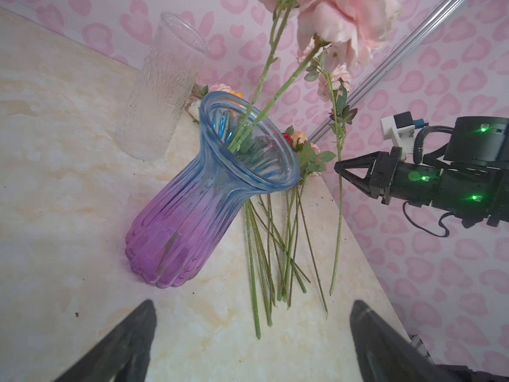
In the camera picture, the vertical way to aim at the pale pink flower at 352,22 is up.
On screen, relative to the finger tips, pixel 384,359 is lower.
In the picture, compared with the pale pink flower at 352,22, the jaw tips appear lower.
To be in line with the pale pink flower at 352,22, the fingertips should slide 2.8 inches right.
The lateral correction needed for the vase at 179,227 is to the left.
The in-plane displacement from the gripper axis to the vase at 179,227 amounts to 2.7 inches left and 1.6 inches down.
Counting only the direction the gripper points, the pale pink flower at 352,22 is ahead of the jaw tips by 4.6 inches.
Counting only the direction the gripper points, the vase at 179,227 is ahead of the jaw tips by 4.6 inches.
